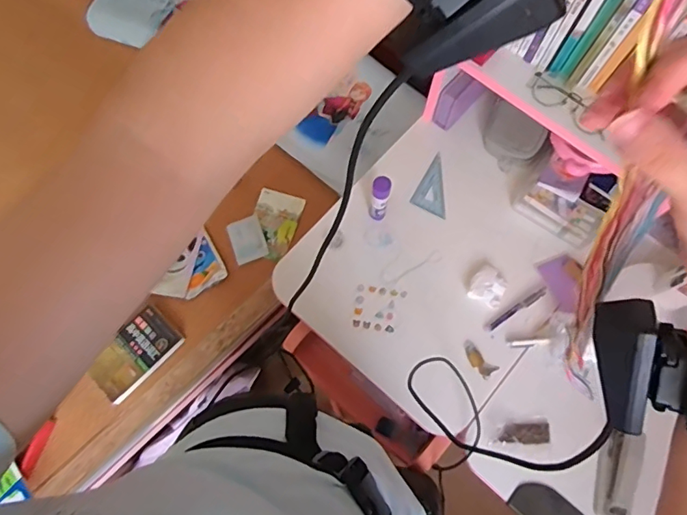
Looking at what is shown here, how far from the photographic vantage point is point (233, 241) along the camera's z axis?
3.426 ft

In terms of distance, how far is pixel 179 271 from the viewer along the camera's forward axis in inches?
40.22

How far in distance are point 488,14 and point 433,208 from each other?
68.3 centimetres

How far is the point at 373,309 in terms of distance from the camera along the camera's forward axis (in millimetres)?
838

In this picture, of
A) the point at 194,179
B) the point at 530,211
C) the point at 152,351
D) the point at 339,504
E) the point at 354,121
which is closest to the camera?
the point at 194,179

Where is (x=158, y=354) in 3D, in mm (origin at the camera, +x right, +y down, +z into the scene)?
(-356, 186, 960)

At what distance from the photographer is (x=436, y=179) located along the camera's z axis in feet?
2.995

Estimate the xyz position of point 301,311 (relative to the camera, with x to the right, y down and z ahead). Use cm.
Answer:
(-7.0, 9.1, 83.6)

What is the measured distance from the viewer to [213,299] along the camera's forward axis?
1.021 meters

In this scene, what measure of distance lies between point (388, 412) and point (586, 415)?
0.322 metres

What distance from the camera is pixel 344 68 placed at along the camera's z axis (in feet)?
0.779

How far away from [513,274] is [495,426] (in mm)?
255

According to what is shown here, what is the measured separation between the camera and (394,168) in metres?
0.927

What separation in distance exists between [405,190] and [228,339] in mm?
451

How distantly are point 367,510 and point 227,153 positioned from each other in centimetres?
31.1

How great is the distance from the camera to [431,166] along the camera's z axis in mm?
922

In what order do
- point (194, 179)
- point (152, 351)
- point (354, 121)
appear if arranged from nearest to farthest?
point (194, 179)
point (152, 351)
point (354, 121)

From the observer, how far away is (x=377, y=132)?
1074 millimetres

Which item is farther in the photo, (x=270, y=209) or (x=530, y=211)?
(x=270, y=209)

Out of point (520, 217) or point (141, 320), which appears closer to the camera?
point (520, 217)

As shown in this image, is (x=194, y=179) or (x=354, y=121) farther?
(x=354, y=121)

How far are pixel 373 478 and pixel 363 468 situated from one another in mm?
14

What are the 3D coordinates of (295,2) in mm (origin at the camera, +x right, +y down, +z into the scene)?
(-20, -107, 210)
